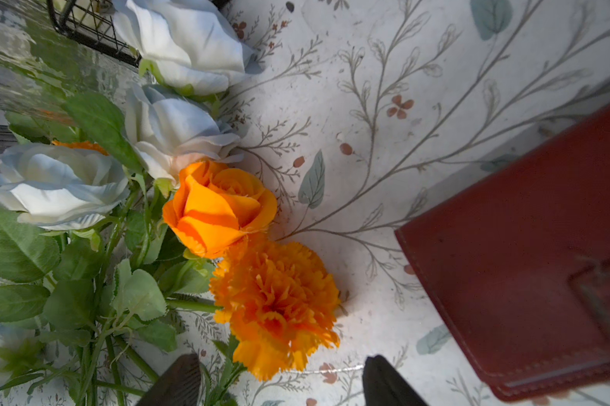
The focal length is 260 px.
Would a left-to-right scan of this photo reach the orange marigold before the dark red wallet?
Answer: Yes
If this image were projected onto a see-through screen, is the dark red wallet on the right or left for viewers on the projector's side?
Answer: Right
